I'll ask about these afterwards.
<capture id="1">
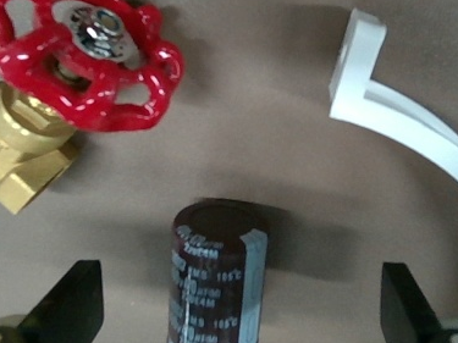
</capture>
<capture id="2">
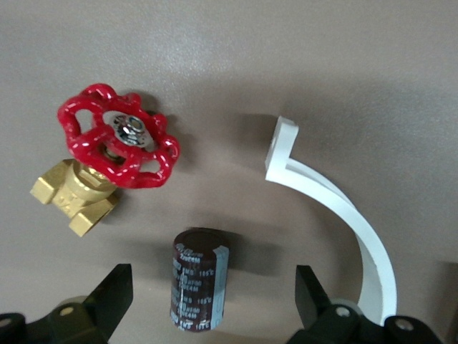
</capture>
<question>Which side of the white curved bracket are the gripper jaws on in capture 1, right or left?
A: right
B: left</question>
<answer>B</answer>
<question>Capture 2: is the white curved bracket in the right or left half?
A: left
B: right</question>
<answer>B</answer>
